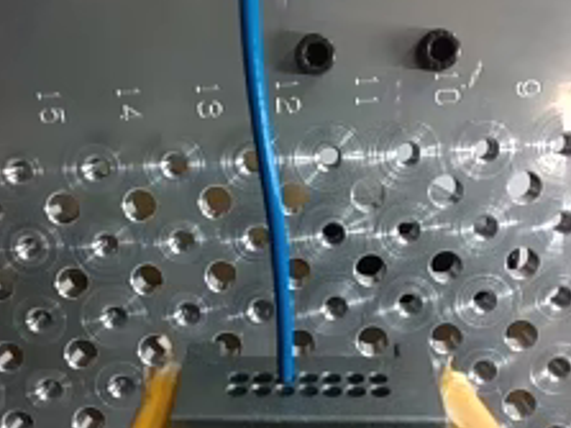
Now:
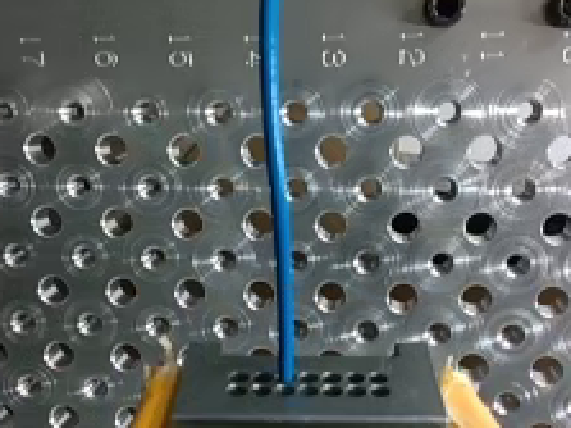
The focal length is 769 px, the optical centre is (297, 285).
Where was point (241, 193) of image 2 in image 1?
[126, 248]
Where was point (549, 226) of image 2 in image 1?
[436, 265]
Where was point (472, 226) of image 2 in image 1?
[363, 268]
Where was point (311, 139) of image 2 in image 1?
[193, 190]
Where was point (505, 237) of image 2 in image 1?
[395, 277]
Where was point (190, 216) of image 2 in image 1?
[76, 274]
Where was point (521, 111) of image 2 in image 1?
[399, 153]
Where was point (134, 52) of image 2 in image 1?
[2, 111]
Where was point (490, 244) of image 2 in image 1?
[381, 285]
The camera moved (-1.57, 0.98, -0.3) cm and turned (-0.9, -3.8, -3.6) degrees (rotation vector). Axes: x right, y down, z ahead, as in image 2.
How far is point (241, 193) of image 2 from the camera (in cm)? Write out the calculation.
Same point in image 1: (126, 248)
Lens distortion: small
With the camera's turn undone = (126, 248) rotated by (0.9, 3.8, 3.6) degrees = (182, 227)
Shift in x = 182 - 241 = -59 px
Pixels from centre = 182 - 297 = -115 px
Depth = (focal length * move right - pixels from centre * move ahead) / shift = (769 * (-1.57) - (-115) * (-0.3)) / (-59) = (-1207.33 - 34.5) / (-59) = -1241.83 / (-59) = 21.0 cm
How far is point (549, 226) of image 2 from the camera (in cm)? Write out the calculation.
Same point in image 1: (436, 265)
Lens distortion: small
With the camera's turn undone = (436, 265) rotated by (0.9, 3.8, 3.6) degrees = (491, 263)
Shift in x = 491 - 549 = -58 px
Pixels from centre = 491 - 297 = 194 px
Depth = (focal length * move right - pixels from centre * move ahead) / shift = (769 * (-1.57) - 194 * (-0.3)) / (-58) = (-1207.33 - (-58.2)) / (-58) = -1149.13 / (-58) = 19.8 cm
